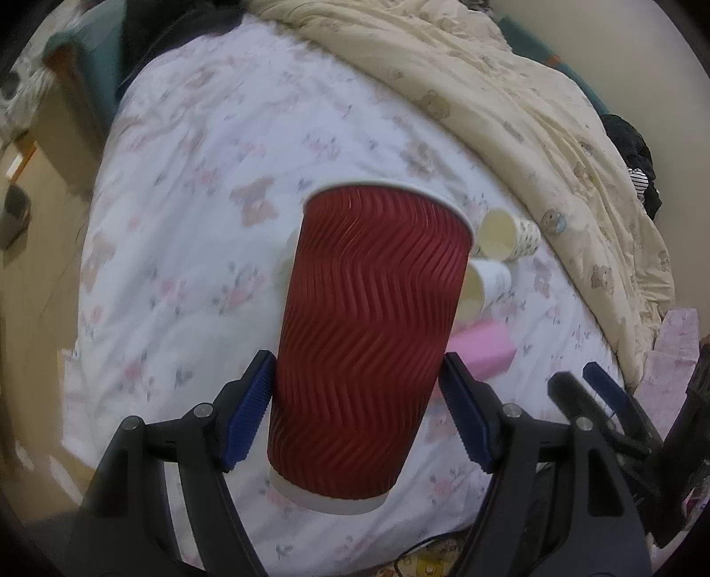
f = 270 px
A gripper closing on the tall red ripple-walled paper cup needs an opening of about 64 millimetres.
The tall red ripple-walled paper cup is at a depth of 88 millimetres.
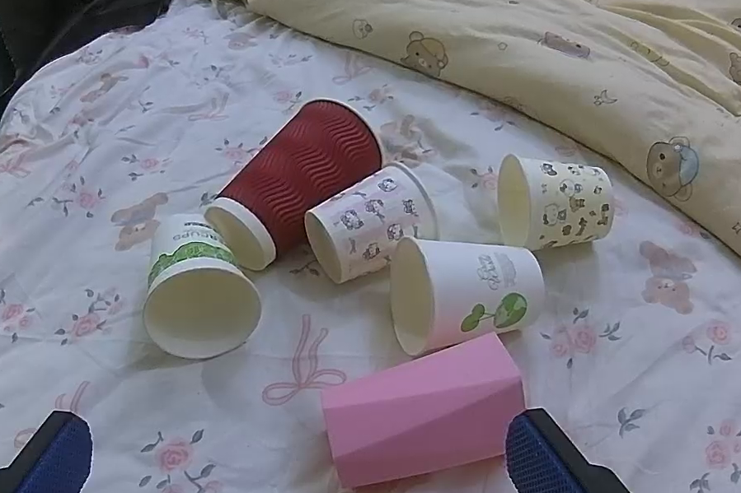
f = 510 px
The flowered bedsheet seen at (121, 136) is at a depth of 506 millimetres.
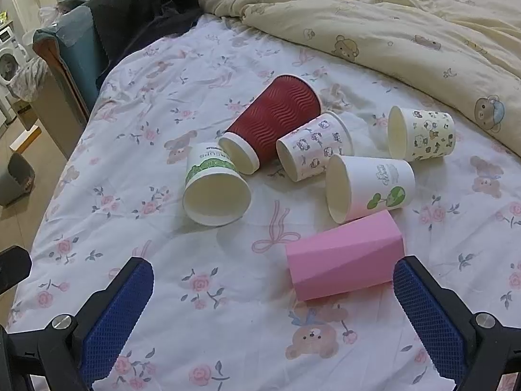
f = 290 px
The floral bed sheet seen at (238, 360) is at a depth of 216 millimetres.
